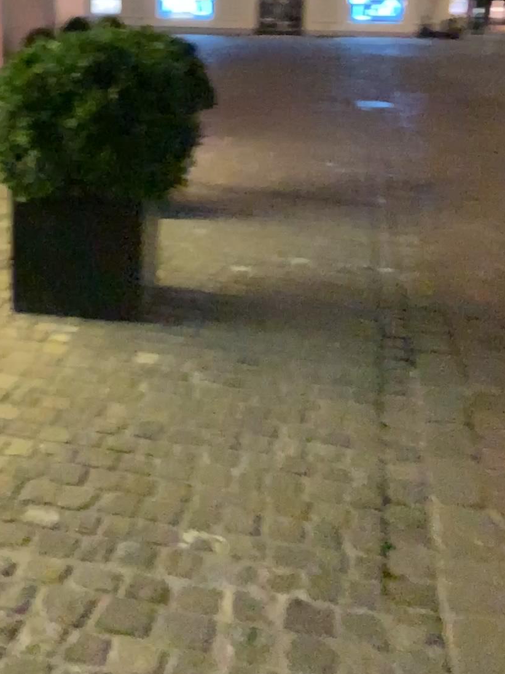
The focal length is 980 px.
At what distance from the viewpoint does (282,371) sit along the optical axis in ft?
10.8

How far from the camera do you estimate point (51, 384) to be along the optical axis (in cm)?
303

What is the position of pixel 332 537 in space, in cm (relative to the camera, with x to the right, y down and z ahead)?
(19, 46, 237)

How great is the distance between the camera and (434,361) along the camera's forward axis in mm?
3429

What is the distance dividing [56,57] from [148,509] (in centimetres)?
173

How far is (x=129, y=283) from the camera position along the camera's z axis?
3.55m

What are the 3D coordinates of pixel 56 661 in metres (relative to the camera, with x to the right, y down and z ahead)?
(-0.36, 0.59, 1.86)

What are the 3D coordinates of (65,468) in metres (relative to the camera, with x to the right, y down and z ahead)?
(-0.48, 0.34, 2.56)

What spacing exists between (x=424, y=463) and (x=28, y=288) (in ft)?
5.37

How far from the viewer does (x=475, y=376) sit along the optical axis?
10.9 feet

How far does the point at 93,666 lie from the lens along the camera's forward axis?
1859 millimetres

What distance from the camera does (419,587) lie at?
7.24 feet

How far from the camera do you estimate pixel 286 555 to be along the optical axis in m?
2.28

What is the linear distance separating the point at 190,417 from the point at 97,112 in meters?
1.08

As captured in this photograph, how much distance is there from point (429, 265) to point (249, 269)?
825mm

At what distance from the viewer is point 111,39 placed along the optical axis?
3.48 meters
